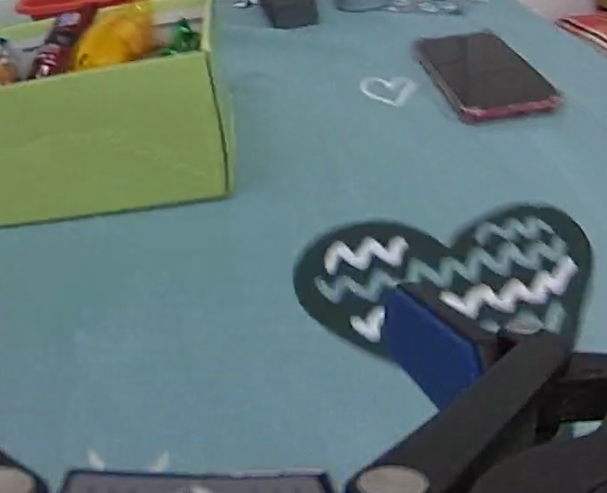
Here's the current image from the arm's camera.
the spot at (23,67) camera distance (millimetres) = 463
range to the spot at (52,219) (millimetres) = 390
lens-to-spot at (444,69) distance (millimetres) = 496
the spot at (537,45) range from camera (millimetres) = 537
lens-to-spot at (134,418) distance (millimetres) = 260
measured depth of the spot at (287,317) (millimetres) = 304
